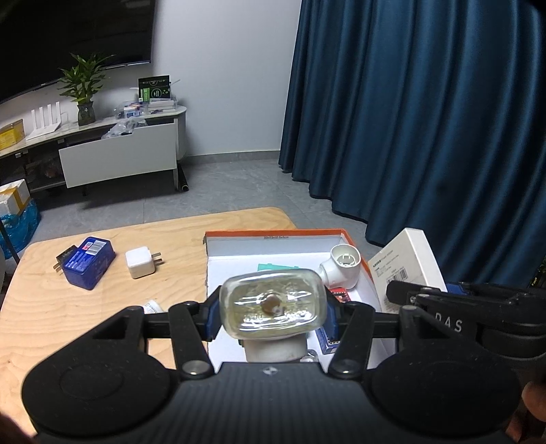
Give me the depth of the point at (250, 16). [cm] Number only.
113.0
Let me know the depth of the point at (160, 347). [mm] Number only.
259
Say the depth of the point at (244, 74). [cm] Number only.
138.3
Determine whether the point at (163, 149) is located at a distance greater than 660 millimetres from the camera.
Yes.
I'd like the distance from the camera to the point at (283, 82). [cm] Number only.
150.5
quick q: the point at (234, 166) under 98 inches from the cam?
Yes.
